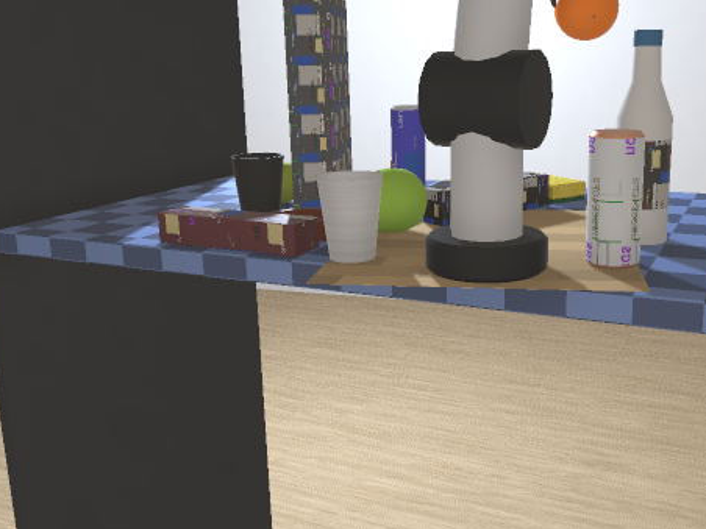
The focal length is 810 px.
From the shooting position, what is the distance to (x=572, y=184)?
1137 mm

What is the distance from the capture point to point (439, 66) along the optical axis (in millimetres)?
751

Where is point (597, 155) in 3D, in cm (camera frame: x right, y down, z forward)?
(23.5, -10.5, 76.3)

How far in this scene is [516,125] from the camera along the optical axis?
0.714 metres

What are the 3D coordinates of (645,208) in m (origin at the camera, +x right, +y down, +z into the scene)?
(0.320, -0.061, 0.865)

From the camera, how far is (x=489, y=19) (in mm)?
729

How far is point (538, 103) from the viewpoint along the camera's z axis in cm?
74.6

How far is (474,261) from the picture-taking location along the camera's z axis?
2.458 ft

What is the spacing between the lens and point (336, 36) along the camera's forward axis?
1071 mm

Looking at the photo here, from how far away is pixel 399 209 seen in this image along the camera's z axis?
942 mm

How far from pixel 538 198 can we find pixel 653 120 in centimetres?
27.5

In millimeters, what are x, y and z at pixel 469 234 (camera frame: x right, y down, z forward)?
(112, -29, 772)

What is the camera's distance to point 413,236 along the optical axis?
37.81 inches
